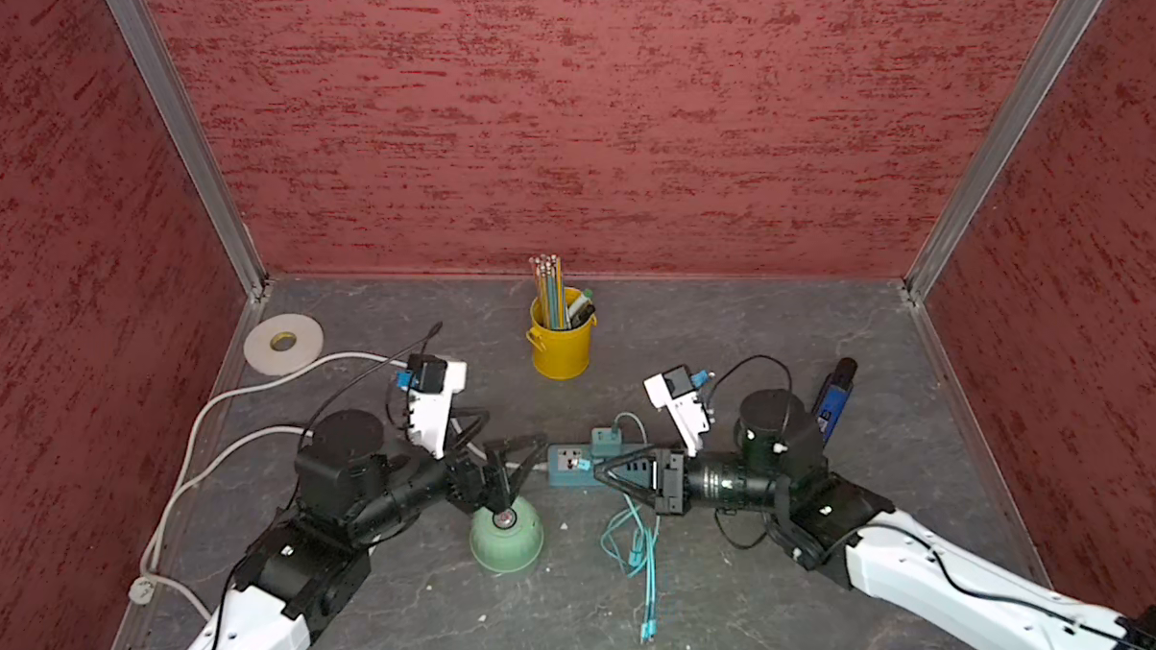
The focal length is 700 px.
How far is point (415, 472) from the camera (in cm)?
60.2
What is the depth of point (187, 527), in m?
0.949
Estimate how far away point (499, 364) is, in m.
1.118
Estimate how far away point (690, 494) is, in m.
0.684
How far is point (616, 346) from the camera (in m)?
1.146
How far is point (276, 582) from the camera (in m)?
0.531
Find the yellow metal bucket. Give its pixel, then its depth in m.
(562, 354), 1.061 m
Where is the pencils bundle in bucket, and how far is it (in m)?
(551, 317), 1.042 m
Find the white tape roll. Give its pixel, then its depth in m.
(268, 350), 1.120 m
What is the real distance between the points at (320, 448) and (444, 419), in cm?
12.0
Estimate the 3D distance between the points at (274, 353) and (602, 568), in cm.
62.5
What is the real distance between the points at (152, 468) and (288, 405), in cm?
19.7
